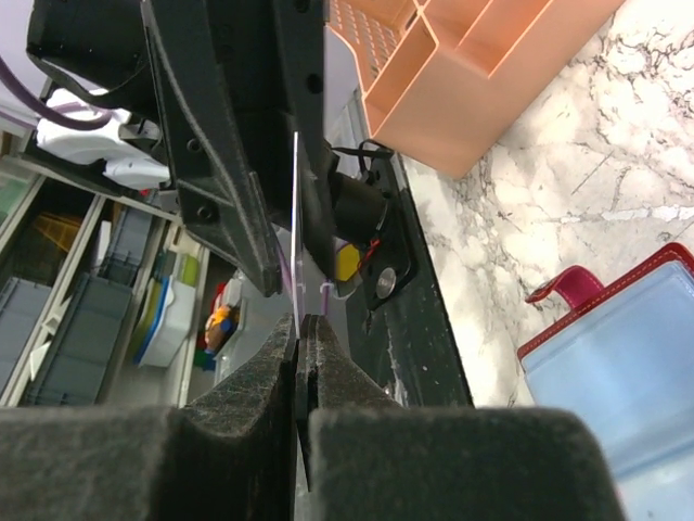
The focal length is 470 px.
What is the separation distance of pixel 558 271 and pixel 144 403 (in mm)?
2205

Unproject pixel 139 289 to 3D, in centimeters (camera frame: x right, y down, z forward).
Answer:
(-101.1, 14.0, 223.7)

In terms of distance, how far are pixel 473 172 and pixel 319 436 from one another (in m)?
0.381

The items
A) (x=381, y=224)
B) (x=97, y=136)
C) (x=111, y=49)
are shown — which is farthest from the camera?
(x=381, y=224)

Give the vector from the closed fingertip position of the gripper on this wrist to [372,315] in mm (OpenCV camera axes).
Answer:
(37, 33, 302)

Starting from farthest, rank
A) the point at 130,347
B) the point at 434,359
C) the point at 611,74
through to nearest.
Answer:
1. the point at 130,347
2. the point at 434,359
3. the point at 611,74

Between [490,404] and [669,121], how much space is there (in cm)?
18.7

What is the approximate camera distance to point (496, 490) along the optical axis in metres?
0.030

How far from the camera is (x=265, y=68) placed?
0.612 ft

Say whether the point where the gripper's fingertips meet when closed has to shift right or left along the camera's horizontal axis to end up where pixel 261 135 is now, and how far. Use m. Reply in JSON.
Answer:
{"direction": "left", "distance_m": 0.022}

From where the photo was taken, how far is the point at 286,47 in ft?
0.591

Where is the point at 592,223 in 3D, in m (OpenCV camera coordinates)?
(0.141, -0.021, 0.275)

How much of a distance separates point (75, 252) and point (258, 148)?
2425mm

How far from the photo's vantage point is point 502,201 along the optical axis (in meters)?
0.347

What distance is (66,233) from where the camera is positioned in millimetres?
2340

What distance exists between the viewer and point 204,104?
15.9 cm

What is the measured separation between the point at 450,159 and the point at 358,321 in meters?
0.183

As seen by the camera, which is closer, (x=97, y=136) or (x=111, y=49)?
(x=111, y=49)

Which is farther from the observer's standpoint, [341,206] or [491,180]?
[341,206]

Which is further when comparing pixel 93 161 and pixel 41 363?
pixel 41 363

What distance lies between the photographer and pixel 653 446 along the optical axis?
20.2 centimetres

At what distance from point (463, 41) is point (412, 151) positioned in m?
0.085

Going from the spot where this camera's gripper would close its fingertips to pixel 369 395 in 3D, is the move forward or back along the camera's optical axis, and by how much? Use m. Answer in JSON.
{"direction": "back", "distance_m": 0.068}

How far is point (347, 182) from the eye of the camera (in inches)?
18.15

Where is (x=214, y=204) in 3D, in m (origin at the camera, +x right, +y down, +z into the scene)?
(-0.056, -0.024, 0.197)

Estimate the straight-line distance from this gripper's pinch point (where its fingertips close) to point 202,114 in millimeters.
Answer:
79

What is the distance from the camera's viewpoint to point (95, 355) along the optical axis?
6.022 feet
